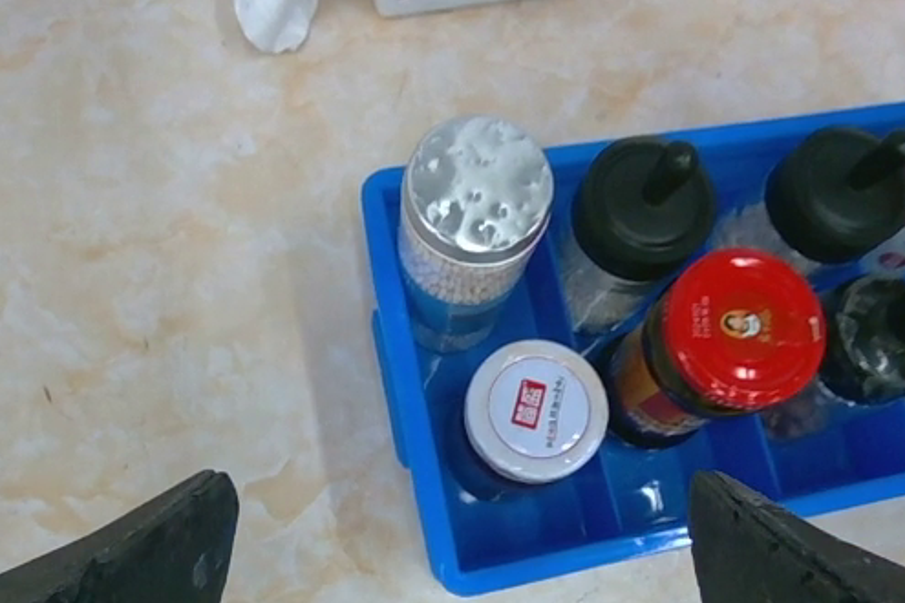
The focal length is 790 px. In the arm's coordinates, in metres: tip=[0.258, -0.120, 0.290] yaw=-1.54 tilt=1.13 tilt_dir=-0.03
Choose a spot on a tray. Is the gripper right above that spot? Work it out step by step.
Tray: pixel (598, 519)
Spot straight below the gripper: (399, 560)
Error right in the image ≈ 0.101 m
Error up in the image ≈ 0.020 m
Image right, in the arm's axes = (cos(yaw), sin(yaw)) = (cos(-1.54), sin(-1.54)) = (0.031, -1.000)
Image up, in the arm's axes = (-sin(yaw), cos(yaw)) = (1.000, 0.031)
Move = error right × image right + error up × image up = 0.101 × (0.031, -1.000) + 0.020 × (1.000, 0.031) = (0.023, -0.100) m
Goal = tip + move = (0.258, -0.120) + (0.023, -0.100) = (0.281, -0.220) m
Distance to move = √(0.023² + (-0.100)²) = 0.103 m
Lined up (within 0.02 m)? 0.103 ≥ 0.02, so no
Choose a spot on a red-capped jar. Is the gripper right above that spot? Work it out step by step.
Red-capped jar: pixel (717, 359)
Spot straight below the gripper: (399, 560)
Error right in the image ≈ 0.117 m
Error up in the image ≈ 0.070 m
Image right, in the arm's axes = (cos(yaw), sin(yaw)) = (cos(-1.54), sin(-1.54)) = (0.031, -1.000)
Image up, in the arm's axes = (-sin(yaw), cos(yaw)) = (1.000, 0.031)
Move = error right × image right + error up × image up = 0.117 × (0.031, -1.000) + 0.070 × (1.000, 0.031) = (0.074, -0.115) m
Goal = tip + move = (0.258, -0.120) + (0.074, -0.115) = (0.332, -0.235) m
Distance to move = √(0.074² + (-0.115)²) = 0.137 m
Lined up (within 0.02 m)? 0.137 ≥ 0.02, so no
